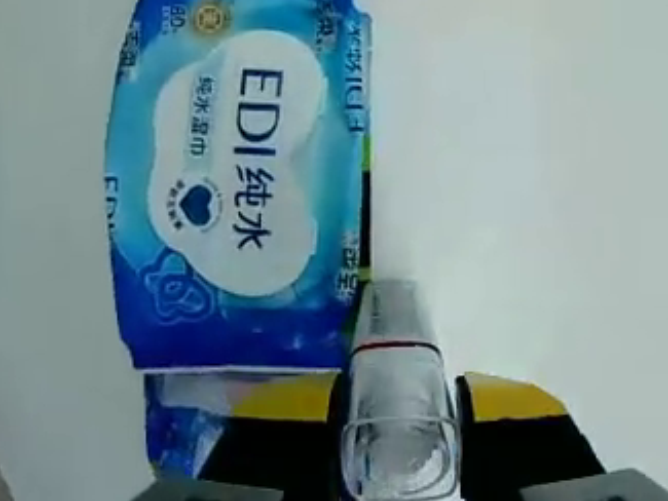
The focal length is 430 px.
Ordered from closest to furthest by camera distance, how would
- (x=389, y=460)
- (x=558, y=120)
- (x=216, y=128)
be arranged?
1. (x=389, y=460)
2. (x=216, y=128)
3. (x=558, y=120)

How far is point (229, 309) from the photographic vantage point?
0.596ft

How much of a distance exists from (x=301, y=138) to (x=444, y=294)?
0.344 feet

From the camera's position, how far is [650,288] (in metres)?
0.203

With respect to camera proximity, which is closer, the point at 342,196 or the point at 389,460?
the point at 389,460

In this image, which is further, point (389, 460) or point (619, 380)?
point (619, 380)

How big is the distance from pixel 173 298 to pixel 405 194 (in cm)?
11.9

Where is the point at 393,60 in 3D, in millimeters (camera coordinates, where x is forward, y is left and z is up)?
(201, -28, 95)

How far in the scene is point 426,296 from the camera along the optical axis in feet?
0.699

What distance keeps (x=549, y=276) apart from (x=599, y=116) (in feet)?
0.303

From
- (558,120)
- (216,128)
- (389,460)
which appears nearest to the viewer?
(389,460)

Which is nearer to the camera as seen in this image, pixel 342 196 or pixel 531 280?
pixel 342 196

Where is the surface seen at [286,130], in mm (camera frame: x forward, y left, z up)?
(171, 20, 48)

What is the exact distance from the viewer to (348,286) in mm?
180

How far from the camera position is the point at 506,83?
0.197 m

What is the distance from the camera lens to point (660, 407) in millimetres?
211

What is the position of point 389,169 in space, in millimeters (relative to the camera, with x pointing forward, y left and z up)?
(207, -27, 39)

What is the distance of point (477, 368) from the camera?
21.5cm

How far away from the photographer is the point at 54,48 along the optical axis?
21.3 centimetres

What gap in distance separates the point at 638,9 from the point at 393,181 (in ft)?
0.619

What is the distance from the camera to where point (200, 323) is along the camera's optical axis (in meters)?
0.181

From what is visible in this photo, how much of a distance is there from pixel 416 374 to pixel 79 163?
0.217 m

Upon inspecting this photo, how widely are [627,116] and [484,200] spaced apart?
0.101 m
